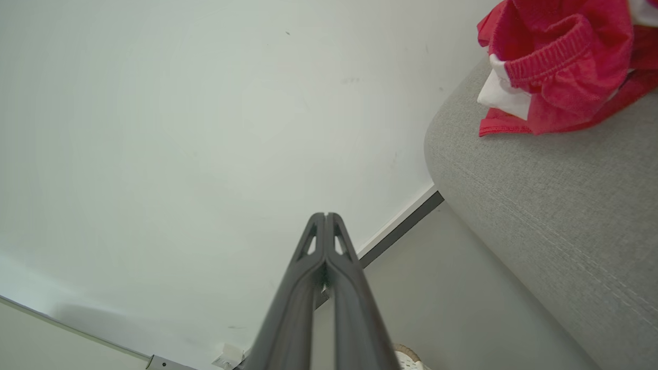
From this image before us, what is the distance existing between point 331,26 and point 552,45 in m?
0.485

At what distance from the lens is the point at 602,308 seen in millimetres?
154

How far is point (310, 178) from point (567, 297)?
56.7cm

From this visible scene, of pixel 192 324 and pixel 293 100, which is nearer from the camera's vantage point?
pixel 293 100

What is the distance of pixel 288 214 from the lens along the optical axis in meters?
0.731

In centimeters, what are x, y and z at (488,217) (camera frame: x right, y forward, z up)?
(17.0, 27.1, -3.5)

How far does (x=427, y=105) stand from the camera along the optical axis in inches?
24.92

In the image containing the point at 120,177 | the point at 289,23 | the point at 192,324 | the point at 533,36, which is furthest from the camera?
the point at 192,324

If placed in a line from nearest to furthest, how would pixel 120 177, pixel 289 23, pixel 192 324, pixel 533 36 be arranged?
pixel 533 36, pixel 289 23, pixel 120 177, pixel 192 324

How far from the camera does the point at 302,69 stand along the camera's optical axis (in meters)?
0.581

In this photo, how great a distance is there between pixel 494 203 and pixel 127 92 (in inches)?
28.60

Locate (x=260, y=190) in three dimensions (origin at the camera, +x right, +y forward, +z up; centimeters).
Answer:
(-18.7, 69.4, -1.5)

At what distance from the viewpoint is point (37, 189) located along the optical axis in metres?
0.643

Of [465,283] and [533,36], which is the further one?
[465,283]

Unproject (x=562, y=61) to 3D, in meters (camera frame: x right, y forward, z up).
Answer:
(0.139, 0.153, 0.074)

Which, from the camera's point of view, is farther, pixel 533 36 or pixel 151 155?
pixel 151 155

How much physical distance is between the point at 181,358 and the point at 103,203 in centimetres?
72.1

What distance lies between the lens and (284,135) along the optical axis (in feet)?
2.097

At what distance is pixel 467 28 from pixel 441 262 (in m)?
0.540

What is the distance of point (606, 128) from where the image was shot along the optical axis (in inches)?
7.03

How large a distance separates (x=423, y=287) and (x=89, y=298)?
1.085 metres

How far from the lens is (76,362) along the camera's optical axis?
647 millimetres

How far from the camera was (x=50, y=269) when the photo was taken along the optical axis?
0.756 m
